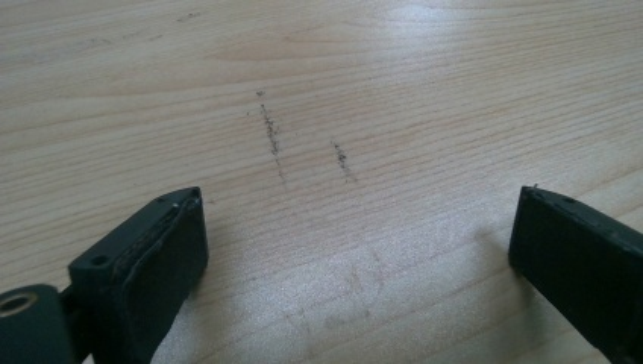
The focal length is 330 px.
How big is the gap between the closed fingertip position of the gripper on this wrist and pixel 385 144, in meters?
0.03

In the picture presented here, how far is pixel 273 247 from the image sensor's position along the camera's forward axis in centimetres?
10.1

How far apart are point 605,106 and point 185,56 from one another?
167mm

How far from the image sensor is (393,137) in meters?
0.12

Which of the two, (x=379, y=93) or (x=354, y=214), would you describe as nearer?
(x=354, y=214)

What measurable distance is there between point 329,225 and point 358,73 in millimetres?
65

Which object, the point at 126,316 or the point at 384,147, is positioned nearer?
the point at 126,316

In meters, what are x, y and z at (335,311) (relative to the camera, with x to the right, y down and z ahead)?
(0.004, 0.036, 0.092)

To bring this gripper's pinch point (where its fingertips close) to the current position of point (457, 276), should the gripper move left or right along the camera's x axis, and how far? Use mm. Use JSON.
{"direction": "right", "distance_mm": 30}

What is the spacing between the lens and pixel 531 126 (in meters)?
0.12

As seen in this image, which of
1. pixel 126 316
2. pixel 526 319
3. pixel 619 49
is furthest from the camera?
pixel 619 49

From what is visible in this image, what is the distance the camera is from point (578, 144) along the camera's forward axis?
11.5 centimetres

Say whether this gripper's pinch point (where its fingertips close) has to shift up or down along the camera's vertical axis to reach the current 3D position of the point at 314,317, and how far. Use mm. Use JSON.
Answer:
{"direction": "down", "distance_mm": 30}

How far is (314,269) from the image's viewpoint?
9.8cm

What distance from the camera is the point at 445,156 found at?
11.4 cm

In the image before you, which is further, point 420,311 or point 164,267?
point 420,311

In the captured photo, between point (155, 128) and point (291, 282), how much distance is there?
0.254 feet

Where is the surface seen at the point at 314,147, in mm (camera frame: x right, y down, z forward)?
(-3, -12, 117)

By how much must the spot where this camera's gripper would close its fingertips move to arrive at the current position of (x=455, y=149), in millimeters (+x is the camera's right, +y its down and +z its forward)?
(37, -19, 2)

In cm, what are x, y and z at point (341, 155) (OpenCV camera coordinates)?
(0.7, -0.9, 11.5)

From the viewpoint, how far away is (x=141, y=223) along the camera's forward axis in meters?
0.07

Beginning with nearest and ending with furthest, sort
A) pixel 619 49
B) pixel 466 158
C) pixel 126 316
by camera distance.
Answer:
pixel 126 316 < pixel 466 158 < pixel 619 49

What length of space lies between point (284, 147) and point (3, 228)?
0.308 ft

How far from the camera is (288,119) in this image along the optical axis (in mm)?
123

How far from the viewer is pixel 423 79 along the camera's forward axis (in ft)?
0.43

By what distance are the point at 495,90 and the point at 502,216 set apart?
53 mm

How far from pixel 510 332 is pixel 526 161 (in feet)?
0.19
